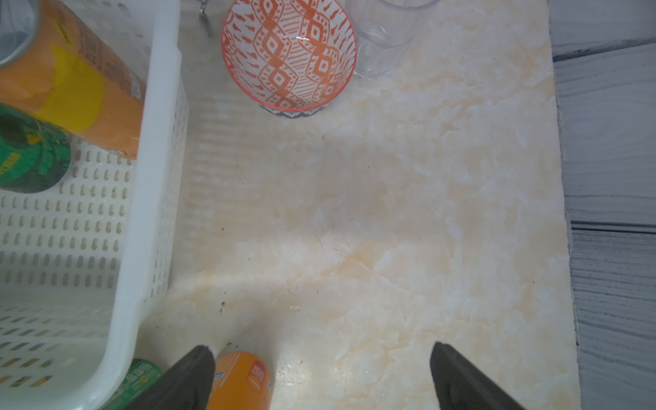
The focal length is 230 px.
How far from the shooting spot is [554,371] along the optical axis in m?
0.249

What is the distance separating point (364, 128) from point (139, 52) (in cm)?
21.3

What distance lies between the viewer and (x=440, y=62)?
271 millimetres

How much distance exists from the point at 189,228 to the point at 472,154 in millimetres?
316

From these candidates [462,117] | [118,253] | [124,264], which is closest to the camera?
[124,264]

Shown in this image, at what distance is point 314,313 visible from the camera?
0.758 feet

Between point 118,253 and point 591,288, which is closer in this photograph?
point 118,253

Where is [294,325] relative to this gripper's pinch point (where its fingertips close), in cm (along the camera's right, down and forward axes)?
(-3.0, 5.1, 13.3)

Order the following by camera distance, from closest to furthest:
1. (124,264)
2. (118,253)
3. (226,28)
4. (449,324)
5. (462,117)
1. (124,264)
2. (226,28)
3. (118,253)
4. (449,324)
5. (462,117)

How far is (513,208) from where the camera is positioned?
0.861 ft

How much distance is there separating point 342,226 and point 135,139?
19.5 centimetres

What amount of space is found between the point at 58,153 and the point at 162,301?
0.150m

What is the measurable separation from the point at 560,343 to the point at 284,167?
1.155 ft

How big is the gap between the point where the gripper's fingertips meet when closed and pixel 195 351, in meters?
0.050

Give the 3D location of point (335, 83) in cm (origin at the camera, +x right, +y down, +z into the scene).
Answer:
(1.1, -12.1, 22.6)

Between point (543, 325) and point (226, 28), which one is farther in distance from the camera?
point (543, 325)

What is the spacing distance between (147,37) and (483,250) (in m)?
0.365

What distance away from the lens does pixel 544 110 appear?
0.912 feet

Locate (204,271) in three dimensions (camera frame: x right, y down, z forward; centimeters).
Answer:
(-11.7, 5.1, 22.5)

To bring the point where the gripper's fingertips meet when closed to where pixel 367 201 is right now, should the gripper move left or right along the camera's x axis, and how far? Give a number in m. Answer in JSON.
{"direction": "right", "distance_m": 0.046}

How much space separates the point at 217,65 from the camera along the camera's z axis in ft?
0.806

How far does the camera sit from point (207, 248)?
0.745 feet

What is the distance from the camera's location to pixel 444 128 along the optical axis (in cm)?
26.4

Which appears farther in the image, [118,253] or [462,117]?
[462,117]

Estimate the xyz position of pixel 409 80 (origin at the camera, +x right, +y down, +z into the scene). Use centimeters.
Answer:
(9.9, -14.5, 26.5)

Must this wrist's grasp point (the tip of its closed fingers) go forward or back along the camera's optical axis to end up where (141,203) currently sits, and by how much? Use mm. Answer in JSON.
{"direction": "forward", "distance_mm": 32}

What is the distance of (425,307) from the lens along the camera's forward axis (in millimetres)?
242
